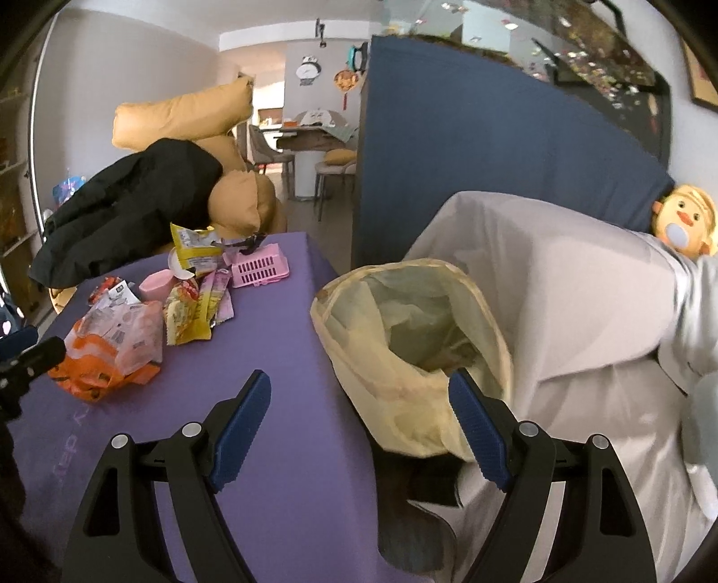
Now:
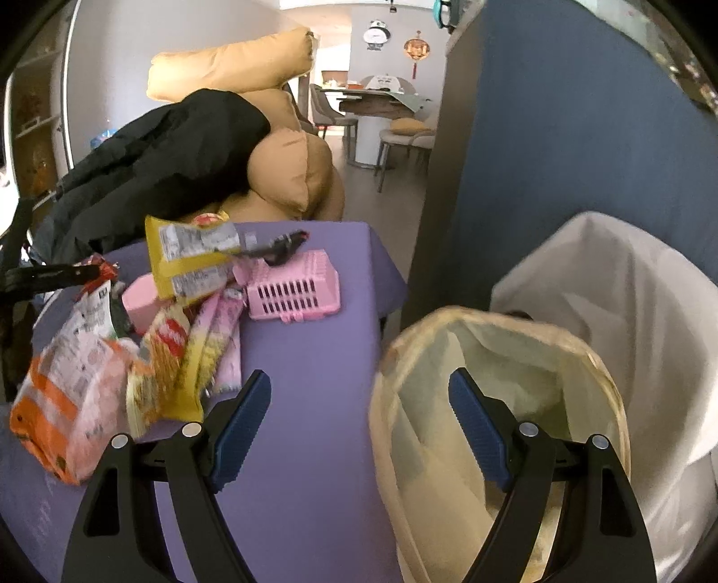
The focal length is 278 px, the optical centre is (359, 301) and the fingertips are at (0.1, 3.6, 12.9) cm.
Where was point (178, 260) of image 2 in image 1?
[191, 248]
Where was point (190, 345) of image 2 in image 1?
[200, 296]
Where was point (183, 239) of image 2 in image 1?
[191, 238]
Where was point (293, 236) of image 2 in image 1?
[257, 235]
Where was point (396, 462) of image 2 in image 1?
[332, 335]
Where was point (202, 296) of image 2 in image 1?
[205, 272]
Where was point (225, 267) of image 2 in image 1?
[216, 257]
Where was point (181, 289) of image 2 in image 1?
[194, 265]
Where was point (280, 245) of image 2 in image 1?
[250, 240]
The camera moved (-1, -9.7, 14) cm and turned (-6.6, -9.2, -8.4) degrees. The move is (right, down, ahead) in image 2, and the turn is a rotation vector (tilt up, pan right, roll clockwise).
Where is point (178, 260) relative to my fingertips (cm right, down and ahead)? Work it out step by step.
Match in image 1: (191, 248)
Lens distortion: too large to triangulate
Depth by eye ≈ 17.6 cm
Right of the camera ≈ -13.6 cm
Down from the camera ≈ -3.1 cm
Offset = (right, down, depth) - fingertips = (-13.6, -3.1, 17.6) - (0.1, 3.6, 12.9) = (-13.7, -6.7, 4.7) cm
Between the fingers? no
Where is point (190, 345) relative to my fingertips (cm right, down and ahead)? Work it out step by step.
Match in image 1: (200, 296)
Lens distortion: too large to triangulate
Depth by eye ≈ 17.6 cm
Right of the camera ≈ -12.5 cm
Down from the camera ≈ 3.2 cm
Offset = (right, down, depth) - fingertips = (-12.5, 3.2, 17.6) - (0.1, 3.6, 12.9) = (-12.6, -0.4, 4.7) cm
Between the fingers? no
